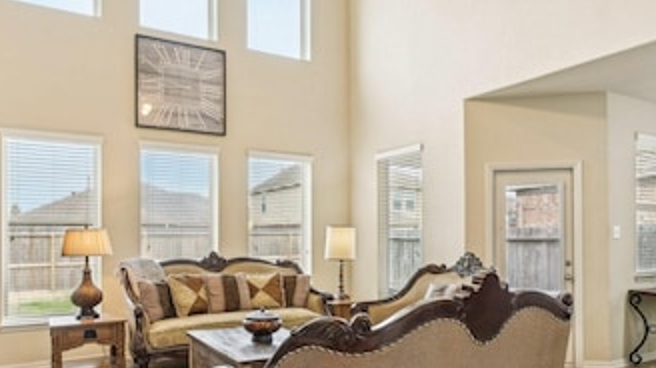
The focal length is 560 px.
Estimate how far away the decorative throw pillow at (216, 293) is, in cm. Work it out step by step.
Opposite edges: (214, 274), (217, 313)
Actual size ≈ 39.0 cm
Size in the image = √((217 − 214)² + (313 − 274)²) = 39 px
Depth = focal length × actual size ÷ size in the image = 560 × 39.0 ÷ 39 = 560.0 cm
